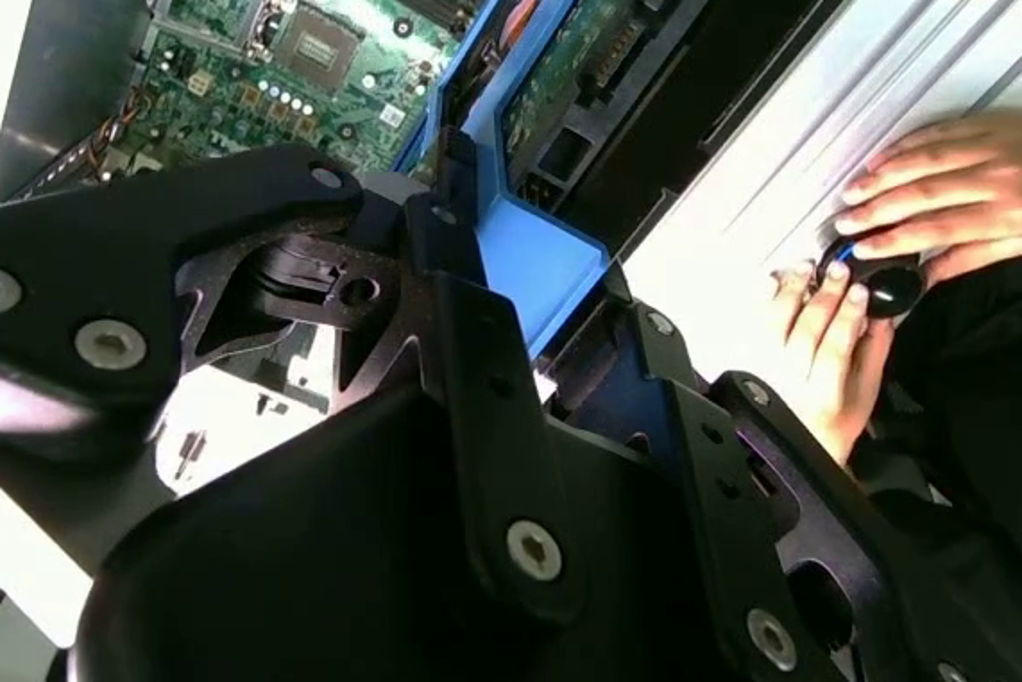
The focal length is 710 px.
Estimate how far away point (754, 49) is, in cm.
12.7
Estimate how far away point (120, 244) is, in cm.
7.8
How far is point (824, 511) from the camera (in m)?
0.102
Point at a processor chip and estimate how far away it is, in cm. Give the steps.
Pixel: (315, 51)
Edge pixels: (284, 32), (350, 65)
Size in pixels = √((350 − 284)² + (65 − 32)²) = 74 px
True size ≈ 4.2 cm
Distance = focal length × true size / size in pixels = 710 × 4.2 / 74 = 40.3 cm
